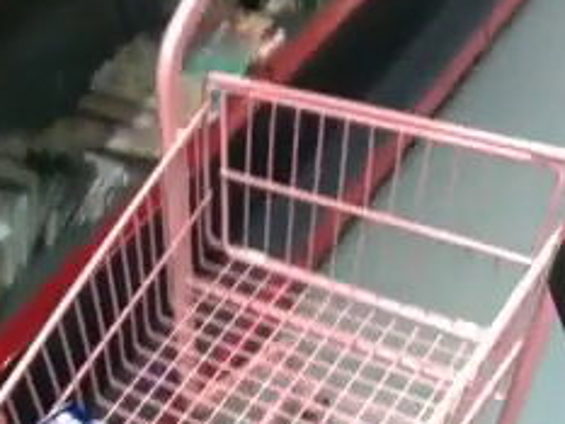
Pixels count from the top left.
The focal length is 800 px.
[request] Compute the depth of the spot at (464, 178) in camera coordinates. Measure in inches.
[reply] Roughly 71.1 in.
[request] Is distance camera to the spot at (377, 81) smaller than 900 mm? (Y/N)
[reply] N
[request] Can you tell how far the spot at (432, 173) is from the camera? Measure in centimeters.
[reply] Depth: 182.8 cm.
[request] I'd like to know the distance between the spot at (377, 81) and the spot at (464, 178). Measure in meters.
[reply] Approximately 0.302 m.
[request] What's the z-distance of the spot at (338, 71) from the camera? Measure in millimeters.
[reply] It's about 1903 mm away.
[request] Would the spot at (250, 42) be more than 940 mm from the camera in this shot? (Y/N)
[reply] Y
